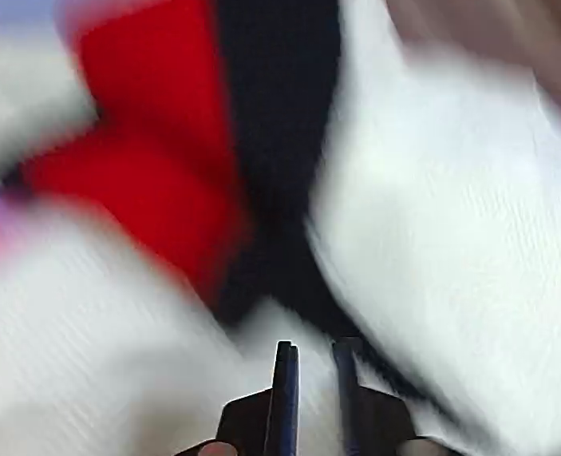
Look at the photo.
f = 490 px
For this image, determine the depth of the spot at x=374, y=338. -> 14.8 cm.
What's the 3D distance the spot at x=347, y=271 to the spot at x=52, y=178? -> 11.8 cm.
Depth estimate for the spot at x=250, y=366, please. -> 14.0 cm.
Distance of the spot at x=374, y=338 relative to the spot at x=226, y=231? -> 6.3 cm.
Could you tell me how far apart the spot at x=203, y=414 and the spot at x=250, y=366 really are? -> 2.0 cm.
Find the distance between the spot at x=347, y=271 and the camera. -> 16.3 cm.
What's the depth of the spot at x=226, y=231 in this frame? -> 17.2 cm.
